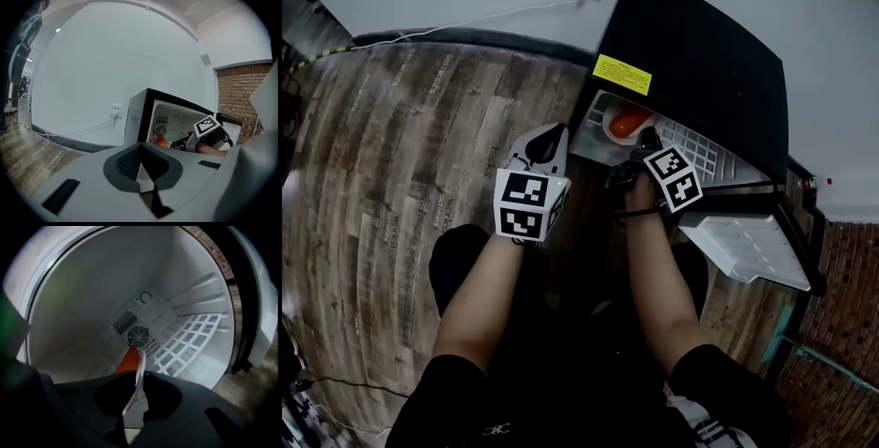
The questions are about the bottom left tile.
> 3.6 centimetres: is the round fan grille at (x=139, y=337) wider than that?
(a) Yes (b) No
(a) Yes
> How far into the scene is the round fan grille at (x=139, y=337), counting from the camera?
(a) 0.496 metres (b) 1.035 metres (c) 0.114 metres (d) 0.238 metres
(d) 0.238 metres
